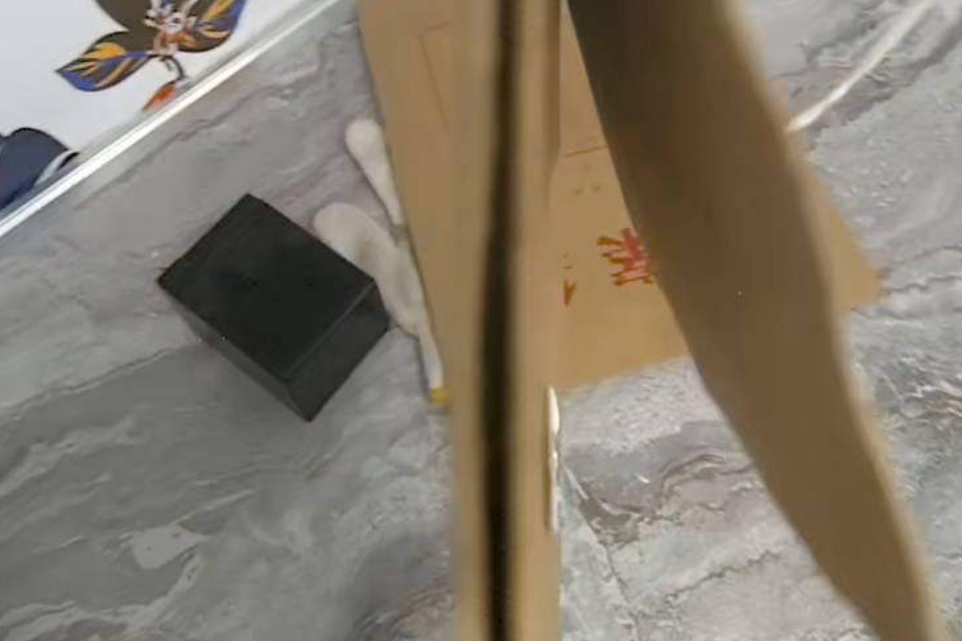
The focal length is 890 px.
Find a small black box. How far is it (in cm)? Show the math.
Location: (276, 304)
Endpoints: (201, 236), (358, 366)
Size in the image = √((358 - 201)² + (366 - 236)²) = 204 px
Real size ≈ 11.3 cm
Distance = focal length · real size / size in the image = 890 · 11.3 / 204 = 49.3 cm
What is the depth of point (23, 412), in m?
0.486
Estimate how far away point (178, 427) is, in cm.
47.6
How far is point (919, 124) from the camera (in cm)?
55.5
